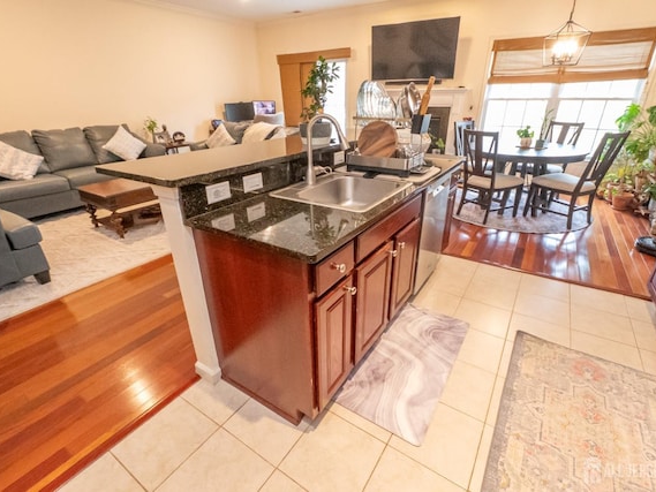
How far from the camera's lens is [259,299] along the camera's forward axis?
1191 millimetres

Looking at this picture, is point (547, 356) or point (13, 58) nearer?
point (547, 356)

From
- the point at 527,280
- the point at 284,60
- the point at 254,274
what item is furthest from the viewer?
the point at 284,60

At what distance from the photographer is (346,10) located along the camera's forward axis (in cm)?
521

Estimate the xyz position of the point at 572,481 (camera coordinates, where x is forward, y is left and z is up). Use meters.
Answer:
(1.13, -0.89, -0.85)

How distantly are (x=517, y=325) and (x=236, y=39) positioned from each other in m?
6.81

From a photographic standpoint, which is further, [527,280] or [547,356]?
[527,280]

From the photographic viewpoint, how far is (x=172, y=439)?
133 cm

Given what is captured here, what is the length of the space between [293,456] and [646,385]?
170 cm

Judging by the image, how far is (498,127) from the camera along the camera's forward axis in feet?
15.7

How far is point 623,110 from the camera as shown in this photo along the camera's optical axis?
156 inches

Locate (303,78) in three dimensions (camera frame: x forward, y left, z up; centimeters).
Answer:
(614, 46, 321)

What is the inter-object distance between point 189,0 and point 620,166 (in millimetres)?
6519

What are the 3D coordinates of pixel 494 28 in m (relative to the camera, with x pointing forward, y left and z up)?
(4.25, -2.25, 2.95)

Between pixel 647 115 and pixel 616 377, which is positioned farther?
pixel 647 115

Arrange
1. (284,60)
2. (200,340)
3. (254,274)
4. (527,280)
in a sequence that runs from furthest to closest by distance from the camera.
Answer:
1. (284,60)
2. (527,280)
3. (200,340)
4. (254,274)

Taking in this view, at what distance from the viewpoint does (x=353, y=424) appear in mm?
1377

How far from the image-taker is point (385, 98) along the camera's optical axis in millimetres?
2120

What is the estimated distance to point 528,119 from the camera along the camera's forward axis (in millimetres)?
4566

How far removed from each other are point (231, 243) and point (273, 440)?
0.83 metres

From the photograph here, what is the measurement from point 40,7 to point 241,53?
10.2ft

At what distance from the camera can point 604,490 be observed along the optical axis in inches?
43.4

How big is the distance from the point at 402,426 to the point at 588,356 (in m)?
1.15
